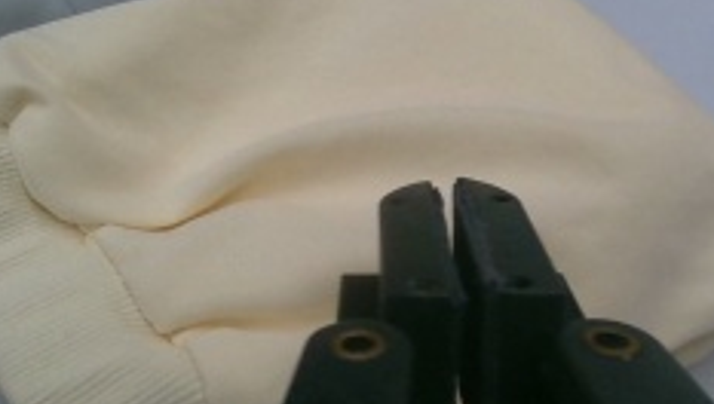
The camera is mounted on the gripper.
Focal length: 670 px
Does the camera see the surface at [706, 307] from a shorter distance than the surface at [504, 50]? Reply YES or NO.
YES
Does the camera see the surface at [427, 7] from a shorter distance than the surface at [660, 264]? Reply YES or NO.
NO
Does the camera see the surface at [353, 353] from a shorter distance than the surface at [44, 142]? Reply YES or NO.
YES
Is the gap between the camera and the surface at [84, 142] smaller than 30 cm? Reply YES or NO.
YES
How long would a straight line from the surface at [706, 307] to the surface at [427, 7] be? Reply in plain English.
It's about 10.7 cm.
